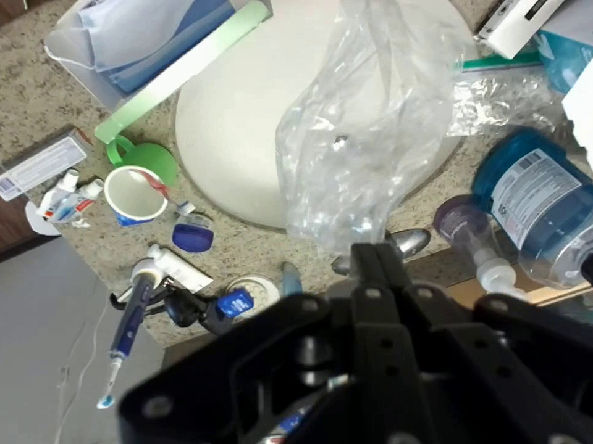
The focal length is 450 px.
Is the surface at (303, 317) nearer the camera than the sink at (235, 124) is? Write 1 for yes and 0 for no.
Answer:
1
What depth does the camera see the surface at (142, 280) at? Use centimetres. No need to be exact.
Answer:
69
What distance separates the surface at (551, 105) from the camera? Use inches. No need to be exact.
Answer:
24
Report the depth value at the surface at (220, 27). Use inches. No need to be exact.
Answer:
14
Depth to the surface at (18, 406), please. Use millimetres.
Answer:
813
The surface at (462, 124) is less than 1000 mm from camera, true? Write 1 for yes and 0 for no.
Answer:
1
